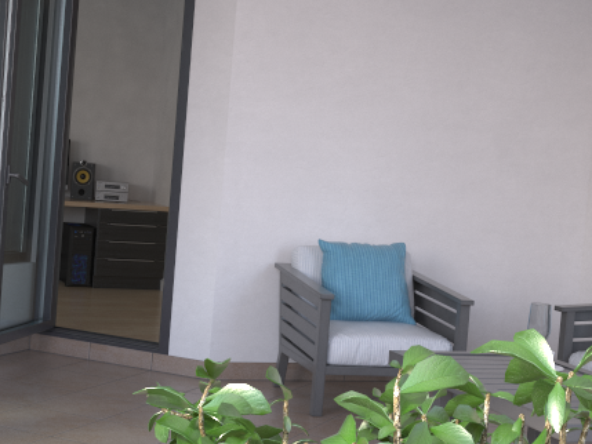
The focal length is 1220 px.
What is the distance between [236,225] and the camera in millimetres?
6527

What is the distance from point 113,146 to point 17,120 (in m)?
4.85

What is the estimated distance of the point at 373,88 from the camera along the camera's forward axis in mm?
6756

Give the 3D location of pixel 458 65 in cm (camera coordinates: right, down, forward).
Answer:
(92, -89, 694)

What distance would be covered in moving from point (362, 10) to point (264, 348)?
1921mm

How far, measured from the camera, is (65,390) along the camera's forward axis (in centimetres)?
599

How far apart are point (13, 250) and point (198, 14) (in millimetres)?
1593

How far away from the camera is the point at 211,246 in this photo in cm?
651

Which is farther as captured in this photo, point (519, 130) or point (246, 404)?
point (519, 130)

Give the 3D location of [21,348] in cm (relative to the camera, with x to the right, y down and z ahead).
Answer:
(-156, 72, 691)

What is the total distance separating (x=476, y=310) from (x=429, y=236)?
21.3 inches

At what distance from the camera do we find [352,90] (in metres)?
6.71

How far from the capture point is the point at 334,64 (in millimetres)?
6656

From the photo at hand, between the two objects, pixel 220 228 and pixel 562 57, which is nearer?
pixel 220 228

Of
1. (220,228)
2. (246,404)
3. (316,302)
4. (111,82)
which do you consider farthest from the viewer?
(111,82)

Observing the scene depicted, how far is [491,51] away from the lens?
7017 millimetres

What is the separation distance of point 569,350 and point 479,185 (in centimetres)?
130

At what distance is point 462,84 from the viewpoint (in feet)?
22.8

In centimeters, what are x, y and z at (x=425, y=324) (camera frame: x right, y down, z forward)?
(69, 54, 655)

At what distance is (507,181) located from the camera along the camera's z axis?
281 inches

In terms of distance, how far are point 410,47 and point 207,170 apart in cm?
135

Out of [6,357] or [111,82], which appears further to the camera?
[111,82]

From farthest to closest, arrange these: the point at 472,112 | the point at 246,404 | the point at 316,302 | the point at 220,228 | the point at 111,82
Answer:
the point at 111,82 > the point at 472,112 > the point at 220,228 > the point at 316,302 > the point at 246,404
